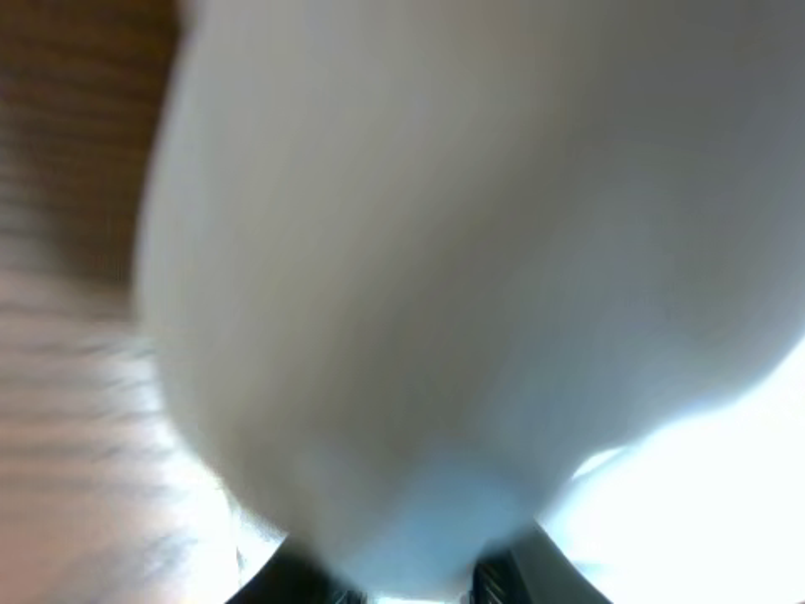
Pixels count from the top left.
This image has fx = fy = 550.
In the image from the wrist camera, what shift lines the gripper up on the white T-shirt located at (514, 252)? Right: 21 mm, up: 32 mm
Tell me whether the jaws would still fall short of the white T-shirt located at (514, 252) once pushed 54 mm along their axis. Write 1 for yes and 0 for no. 0
